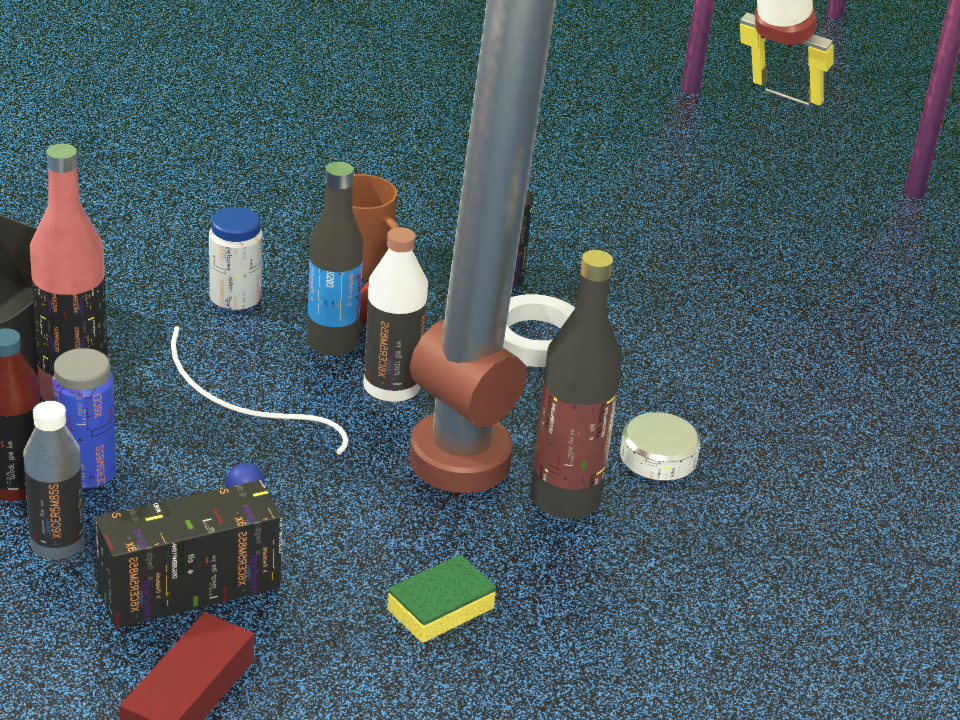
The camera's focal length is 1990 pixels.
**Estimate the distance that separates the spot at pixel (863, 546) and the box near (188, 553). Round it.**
approximately 2 ft

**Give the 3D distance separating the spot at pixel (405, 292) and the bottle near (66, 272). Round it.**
approximately 1 ft

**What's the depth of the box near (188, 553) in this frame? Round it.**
approximately 6 ft

